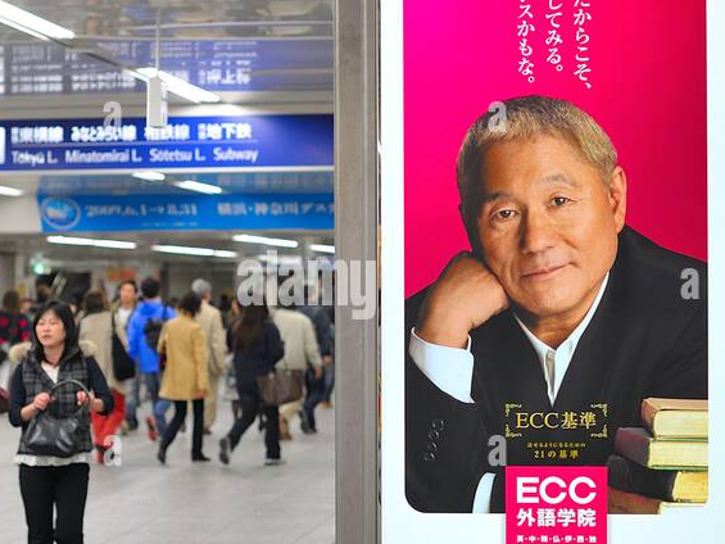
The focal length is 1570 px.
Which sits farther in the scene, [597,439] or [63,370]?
[63,370]

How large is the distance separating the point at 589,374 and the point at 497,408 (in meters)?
0.23

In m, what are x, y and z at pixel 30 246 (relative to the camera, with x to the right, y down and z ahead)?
(-8.11, -0.61, 38.15)

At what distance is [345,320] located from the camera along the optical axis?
3724 mm

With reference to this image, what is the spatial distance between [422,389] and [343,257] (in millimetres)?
365

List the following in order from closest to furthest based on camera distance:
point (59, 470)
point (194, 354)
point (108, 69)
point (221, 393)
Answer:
1. point (59, 470)
2. point (108, 69)
3. point (194, 354)
4. point (221, 393)

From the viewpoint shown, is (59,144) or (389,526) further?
(59,144)

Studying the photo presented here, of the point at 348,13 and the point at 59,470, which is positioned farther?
the point at 59,470

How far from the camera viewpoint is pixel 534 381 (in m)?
3.70

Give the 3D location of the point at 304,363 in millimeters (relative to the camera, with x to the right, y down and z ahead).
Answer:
(-665, 1055, 18005)

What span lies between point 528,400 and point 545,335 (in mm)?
160

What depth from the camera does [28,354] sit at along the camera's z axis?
841 centimetres

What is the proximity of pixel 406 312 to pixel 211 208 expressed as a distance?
620 inches

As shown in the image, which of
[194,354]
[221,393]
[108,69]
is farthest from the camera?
[221,393]

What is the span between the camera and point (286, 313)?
18.1 m

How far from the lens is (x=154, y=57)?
12840mm

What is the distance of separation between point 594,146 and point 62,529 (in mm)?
5234

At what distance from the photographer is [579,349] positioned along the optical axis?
371cm

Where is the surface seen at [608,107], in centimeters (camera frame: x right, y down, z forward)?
(57, -38, 369)

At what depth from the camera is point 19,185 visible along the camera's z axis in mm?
25769

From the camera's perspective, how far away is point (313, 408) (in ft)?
73.5

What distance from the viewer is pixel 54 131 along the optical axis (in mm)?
14554

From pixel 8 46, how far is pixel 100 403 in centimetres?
519
